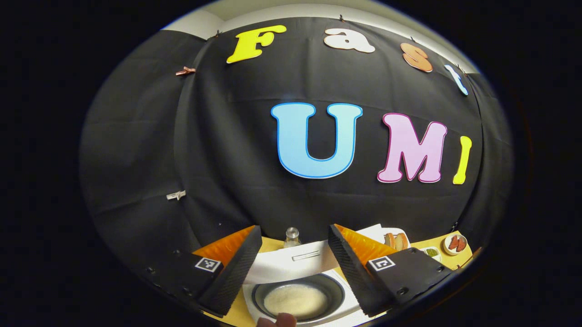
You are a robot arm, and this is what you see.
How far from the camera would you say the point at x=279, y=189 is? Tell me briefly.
The camera is separated from the point at x=279, y=189 by 570 mm.

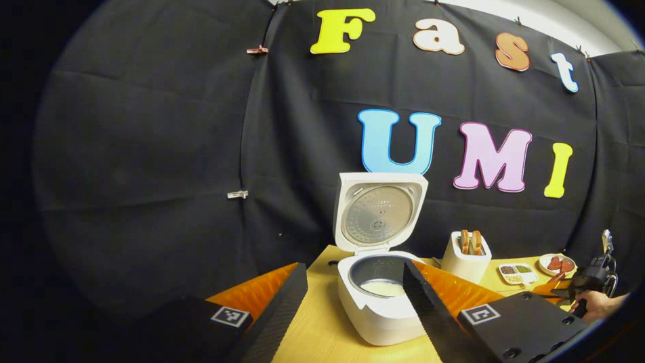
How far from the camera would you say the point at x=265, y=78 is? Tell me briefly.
The camera is separated from the point at x=265, y=78 by 907 mm.

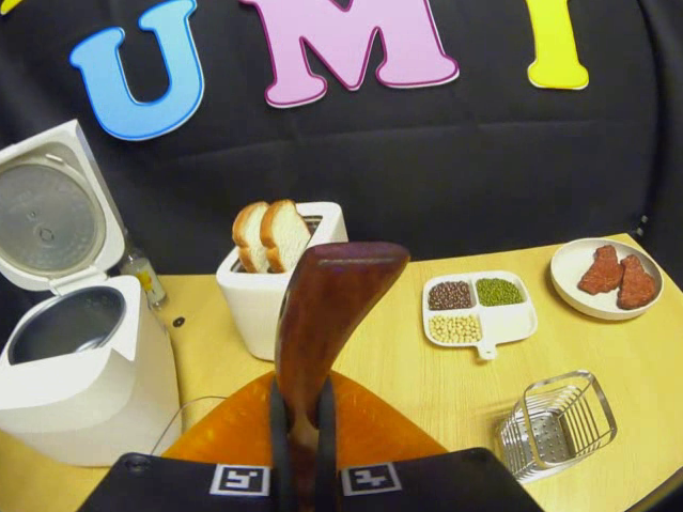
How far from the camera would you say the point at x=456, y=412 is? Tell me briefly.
The camera is separated from the point at x=456, y=412 by 343 mm.

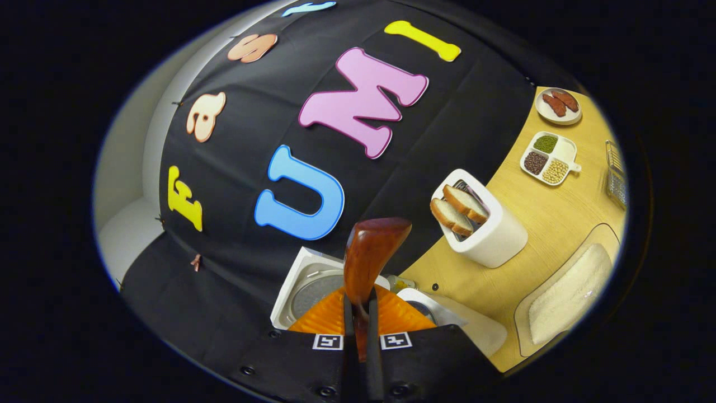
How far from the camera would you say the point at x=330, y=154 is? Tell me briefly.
The camera is separated from the point at x=330, y=154 by 547 mm.

